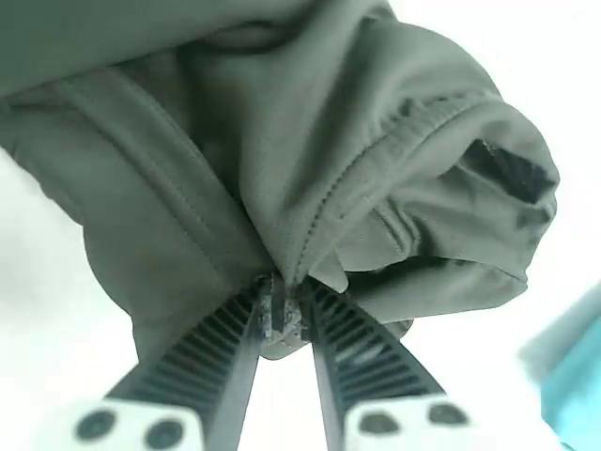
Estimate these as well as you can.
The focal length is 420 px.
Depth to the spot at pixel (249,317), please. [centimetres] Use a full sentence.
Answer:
The spot at pixel (249,317) is at a depth of 11.0cm.
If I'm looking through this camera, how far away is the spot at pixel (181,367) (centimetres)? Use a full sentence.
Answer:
The spot at pixel (181,367) appears at a camera distance of 9.0cm.
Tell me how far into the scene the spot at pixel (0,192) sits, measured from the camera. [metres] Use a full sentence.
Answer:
From the viewpoint of this photo, the spot at pixel (0,192) is 0.172m away.
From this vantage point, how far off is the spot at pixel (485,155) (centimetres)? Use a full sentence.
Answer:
The estimated depth of the spot at pixel (485,155) from the camera is 15.4cm.
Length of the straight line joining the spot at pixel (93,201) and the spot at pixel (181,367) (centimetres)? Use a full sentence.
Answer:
Measured point to point, the spot at pixel (93,201) and the spot at pixel (181,367) are 8.5cm apart.
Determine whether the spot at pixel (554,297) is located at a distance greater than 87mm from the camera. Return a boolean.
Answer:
true
